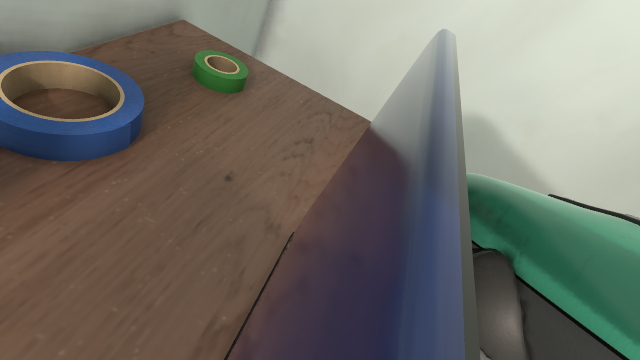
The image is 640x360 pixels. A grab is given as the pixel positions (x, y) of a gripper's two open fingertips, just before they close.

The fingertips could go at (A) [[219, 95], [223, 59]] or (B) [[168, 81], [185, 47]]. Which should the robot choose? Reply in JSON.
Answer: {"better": "A", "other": "misses"}

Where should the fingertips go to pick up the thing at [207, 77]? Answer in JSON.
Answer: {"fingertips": [[183, 63], [253, 85]]}

